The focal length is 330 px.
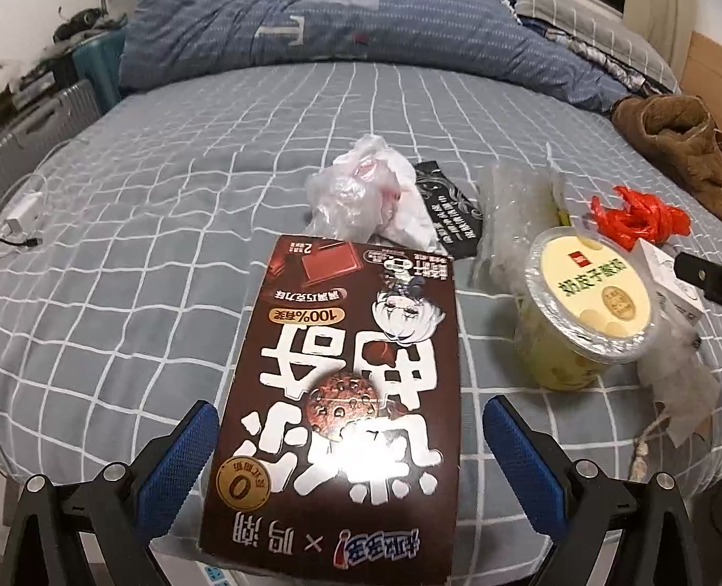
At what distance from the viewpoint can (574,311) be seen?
0.133 m

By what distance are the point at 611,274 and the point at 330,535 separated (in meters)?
0.188

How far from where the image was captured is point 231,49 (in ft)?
2.089

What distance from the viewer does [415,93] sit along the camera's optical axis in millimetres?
492

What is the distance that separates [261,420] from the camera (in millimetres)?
113

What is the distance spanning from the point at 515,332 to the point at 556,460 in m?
0.137

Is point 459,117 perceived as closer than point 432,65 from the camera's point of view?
Yes

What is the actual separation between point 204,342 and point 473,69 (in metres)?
0.894

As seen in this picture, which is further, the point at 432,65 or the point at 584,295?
the point at 432,65

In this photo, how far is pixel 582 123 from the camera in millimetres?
608

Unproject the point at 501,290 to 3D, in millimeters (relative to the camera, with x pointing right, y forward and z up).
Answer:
(104, 227, 3)

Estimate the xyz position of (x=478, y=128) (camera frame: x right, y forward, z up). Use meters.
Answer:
(0.178, 0.427, 0.249)

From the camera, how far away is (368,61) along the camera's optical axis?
64.3 centimetres

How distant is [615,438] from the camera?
0.160m

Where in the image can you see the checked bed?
(140, 263)

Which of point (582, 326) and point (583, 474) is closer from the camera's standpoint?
point (583, 474)

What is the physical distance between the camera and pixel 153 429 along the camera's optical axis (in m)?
0.132

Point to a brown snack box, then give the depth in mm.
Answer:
[347, 402], 121 mm

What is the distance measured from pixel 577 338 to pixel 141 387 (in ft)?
0.718

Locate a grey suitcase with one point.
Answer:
(27, 135)
